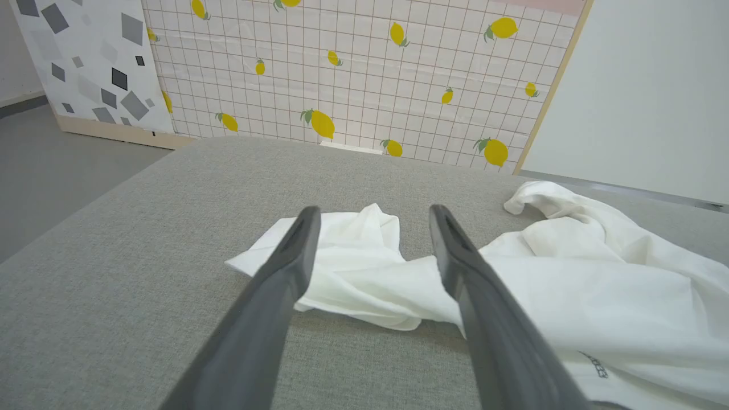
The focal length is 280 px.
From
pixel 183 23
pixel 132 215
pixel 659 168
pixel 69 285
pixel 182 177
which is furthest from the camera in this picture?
pixel 659 168

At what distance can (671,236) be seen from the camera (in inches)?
12.92

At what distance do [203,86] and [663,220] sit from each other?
118.3cm

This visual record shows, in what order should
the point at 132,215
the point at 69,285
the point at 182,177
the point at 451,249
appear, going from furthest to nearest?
the point at 182,177 > the point at 132,215 > the point at 69,285 > the point at 451,249

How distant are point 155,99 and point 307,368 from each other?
116.7cm

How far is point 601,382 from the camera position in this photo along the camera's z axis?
174 mm

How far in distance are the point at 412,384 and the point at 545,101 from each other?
91.2cm

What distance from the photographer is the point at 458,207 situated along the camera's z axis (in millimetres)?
325

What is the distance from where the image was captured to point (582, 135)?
1.011 meters

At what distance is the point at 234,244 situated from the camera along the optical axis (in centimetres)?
24.9

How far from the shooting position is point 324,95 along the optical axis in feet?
2.934

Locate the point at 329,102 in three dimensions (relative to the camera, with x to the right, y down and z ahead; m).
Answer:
(-0.112, -0.300, 0.905)

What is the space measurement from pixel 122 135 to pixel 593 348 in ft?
4.863

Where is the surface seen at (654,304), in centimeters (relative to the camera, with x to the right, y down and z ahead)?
(20.4, 7.8, 18.4)

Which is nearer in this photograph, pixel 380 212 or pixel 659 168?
pixel 380 212

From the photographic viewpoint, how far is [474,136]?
2.962 ft

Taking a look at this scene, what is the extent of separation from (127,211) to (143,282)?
114mm

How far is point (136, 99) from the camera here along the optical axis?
987mm

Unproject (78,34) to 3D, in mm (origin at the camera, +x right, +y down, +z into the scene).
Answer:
(-961, -537, 875)

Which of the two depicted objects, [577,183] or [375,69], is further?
[577,183]

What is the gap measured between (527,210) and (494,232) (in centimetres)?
8.1

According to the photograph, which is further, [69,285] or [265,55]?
[265,55]

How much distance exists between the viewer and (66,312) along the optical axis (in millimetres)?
186
